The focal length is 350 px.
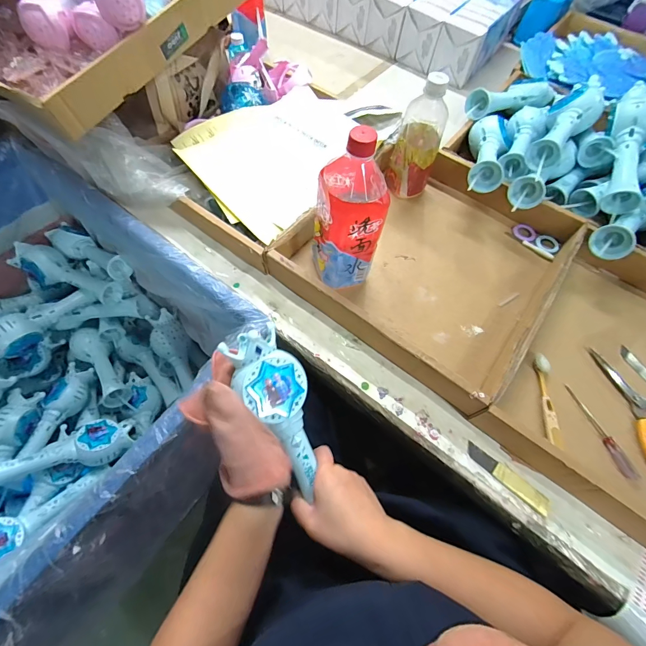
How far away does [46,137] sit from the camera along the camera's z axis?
49.0 centimetres

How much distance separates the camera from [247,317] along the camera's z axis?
45.9 cm

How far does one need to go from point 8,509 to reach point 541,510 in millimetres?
849

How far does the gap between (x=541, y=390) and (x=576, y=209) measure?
13.12 inches

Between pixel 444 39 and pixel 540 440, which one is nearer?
pixel 540 440

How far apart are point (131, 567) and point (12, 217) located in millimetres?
660

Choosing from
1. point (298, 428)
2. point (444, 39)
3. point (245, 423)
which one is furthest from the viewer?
point (444, 39)

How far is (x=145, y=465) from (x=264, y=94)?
2.128 ft

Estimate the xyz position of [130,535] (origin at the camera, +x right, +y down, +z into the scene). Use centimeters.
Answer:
(-23.2, 25.7, 41.8)

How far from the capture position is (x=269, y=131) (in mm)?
597

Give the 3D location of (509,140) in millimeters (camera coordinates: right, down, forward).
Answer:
(335, -329, 623)

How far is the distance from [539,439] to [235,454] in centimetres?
32.8

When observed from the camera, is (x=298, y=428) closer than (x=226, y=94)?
Yes

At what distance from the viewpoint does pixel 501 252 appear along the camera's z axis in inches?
22.39

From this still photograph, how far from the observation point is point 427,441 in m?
0.43

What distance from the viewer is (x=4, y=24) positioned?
0.45 metres

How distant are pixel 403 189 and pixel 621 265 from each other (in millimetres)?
361

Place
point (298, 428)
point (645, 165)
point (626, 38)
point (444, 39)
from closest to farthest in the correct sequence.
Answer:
point (298, 428) → point (645, 165) → point (444, 39) → point (626, 38)

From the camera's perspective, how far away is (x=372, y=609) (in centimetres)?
26.9

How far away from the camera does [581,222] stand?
54.3 cm

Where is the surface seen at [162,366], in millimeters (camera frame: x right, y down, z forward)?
(-345, 92, 738)

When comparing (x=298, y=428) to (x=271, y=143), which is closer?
(x=298, y=428)

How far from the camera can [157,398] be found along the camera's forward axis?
0.73 m
